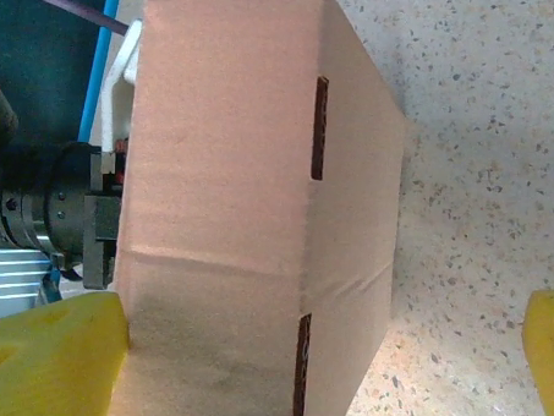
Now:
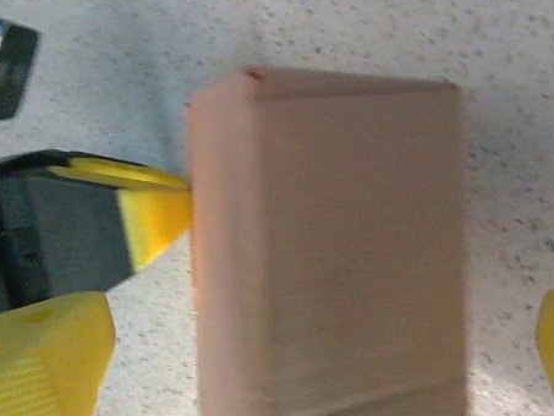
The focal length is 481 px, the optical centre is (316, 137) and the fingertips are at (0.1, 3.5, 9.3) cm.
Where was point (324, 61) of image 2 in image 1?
[459, 88]
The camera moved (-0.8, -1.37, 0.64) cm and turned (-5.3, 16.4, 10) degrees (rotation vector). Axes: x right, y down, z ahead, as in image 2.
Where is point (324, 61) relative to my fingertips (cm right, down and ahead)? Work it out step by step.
Same point in image 1: (459, 88)
Lens distortion: small
Corrected for the turn = (459, 88) rotated by (5.3, -16.4, -10) degrees = (305, 33)
Disparity in y = 33 − 61 = -28 px
Pixels from centre = 33 − 137 = -104 px
Depth = (focal length × move down − pixels from centre × move ahead) ÷ disparity = (481 × (-1.37) − (-104) × 0.64) ÷ (-28) = (-658.97 − (-66.56)) ÷ (-28) = -592.41 ÷ (-28) = 21.2 cm
Right of the camera = (x − centre x) × depth ÷ focal length = (324 − 316) × 21.2 ÷ 481 = 0.4 cm
Down from the camera = (y − centre y) × depth ÷ focal length = (61 − 137) × 21.2 ÷ 481 = -3.3 cm
From the fingertips = (right, down, depth) − fingertips = (0.4, -3.3, 21.2) − (0.1, 3.5, 9.3) = (0.3, -6.8, 11.9) cm
Between the fingers? no
